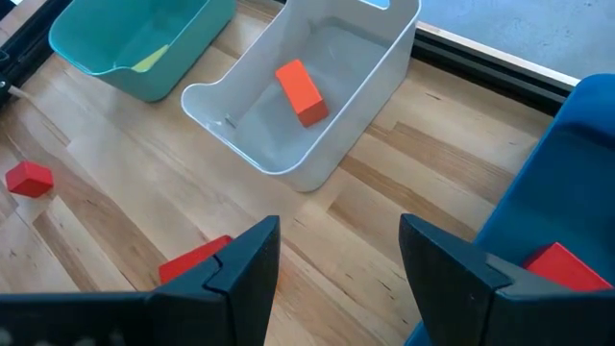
**Question:** For this image, determine the depth of the red block near x=567, y=267. (Unit: centimetres)
**Answer:** 21 centimetres.

**Question:** which is nearer, the surface at x=157, y=68 or the surface at x=361, y=190
**Answer:** The surface at x=361, y=190.

**Question:** For this image, determine the depth of the surface at x=213, y=42. (Unit: centimetres)
**Answer:** 41 centimetres.

**Question:** How far from the red block near x=567, y=267 is the surface at x=157, y=68? (Unit: centimetres)
**Answer:** 42 centimetres.

**Question:** Next, the distance between the surface at x=361, y=190 and the surface at x=213, y=42. (Unit: centimetres)
**Answer:** 28 centimetres.

**Question:** Compute the depth of the surface at x=460, y=229 in camera coordinates. (Unit: centimetres)
**Answer:** 26 centimetres.

**Question:** Straight-line distance, the surface at x=598, y=281 to the surface at x=202, y=216? (Unit: centimetres)
**Answer:** 33 centimetres.

**Question:** How far back from the lens is the surface at x=313, y=240? (Unit: centimetres)
**Answer:** 29 centimetres.

